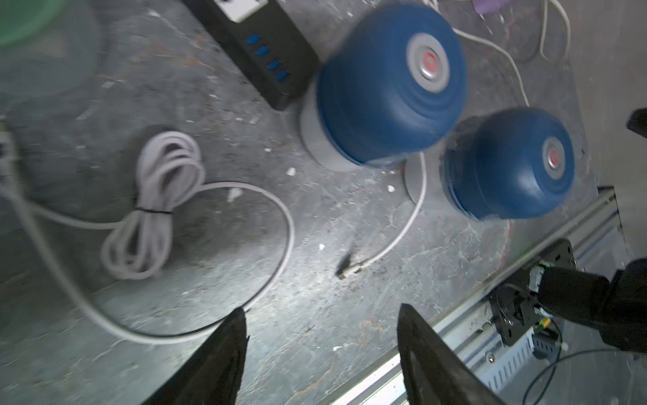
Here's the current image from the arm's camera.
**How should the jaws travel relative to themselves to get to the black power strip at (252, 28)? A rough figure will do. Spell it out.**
Five centimetres left, eleven centimetres up, fourteen centimetres forward

